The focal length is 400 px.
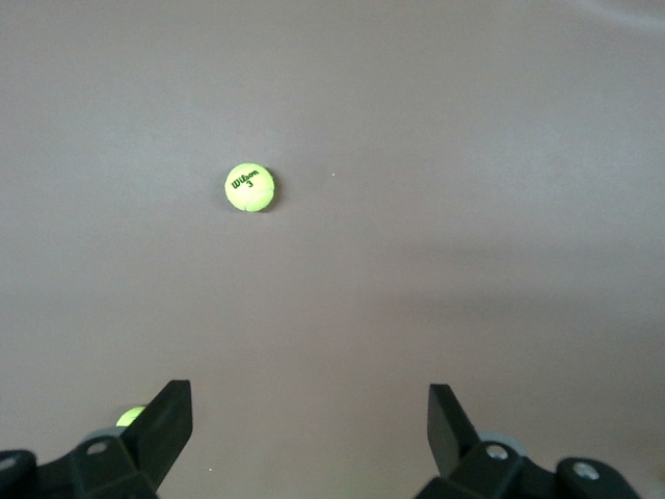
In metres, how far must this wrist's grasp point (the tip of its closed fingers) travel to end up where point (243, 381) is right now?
0.53

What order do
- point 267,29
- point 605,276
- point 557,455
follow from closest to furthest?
1. point 267,29
2. point 605,276
3. point 557,455

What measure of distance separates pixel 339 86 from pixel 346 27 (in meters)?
0.08

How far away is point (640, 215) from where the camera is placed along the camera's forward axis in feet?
2.04

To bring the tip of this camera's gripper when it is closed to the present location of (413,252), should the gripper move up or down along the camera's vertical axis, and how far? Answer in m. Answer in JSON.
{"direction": "up", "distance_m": 0.065}

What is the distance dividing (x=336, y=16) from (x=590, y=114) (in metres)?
0.41

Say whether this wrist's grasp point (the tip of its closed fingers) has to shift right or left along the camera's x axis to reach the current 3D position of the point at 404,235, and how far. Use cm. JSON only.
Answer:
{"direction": "right", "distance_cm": 11.7}

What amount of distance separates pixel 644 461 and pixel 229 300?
29.39 inches

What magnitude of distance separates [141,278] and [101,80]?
30.0 centimetres

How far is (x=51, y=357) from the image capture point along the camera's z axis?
64.7 centimetres

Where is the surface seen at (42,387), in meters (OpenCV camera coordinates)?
(-0.481, 0.218, 0.654)

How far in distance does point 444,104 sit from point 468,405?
1.580ft

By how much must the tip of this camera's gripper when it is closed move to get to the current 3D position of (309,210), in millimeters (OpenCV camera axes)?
(-30, -129, 453)

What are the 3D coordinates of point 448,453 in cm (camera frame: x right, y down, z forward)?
(3.5, 6.2, 12.4)

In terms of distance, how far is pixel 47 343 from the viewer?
2.112ft

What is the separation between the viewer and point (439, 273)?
2.074ft

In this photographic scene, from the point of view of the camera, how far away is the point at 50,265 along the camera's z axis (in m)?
0.63

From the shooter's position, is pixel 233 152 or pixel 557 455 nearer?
pixel 233 152

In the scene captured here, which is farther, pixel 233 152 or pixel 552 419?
pixel 552 419

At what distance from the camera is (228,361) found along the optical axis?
65.0cm

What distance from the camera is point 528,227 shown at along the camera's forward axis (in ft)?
2.04

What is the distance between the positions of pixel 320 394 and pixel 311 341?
0.09 metres

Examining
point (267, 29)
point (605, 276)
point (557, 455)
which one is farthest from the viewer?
point (557, 455)

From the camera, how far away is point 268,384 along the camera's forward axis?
655 mm

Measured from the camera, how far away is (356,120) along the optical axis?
23.60 inches

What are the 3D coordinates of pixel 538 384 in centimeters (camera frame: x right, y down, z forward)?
(33.4, 21.4, 65.8)

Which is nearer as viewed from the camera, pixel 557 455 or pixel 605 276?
pixel 605 276
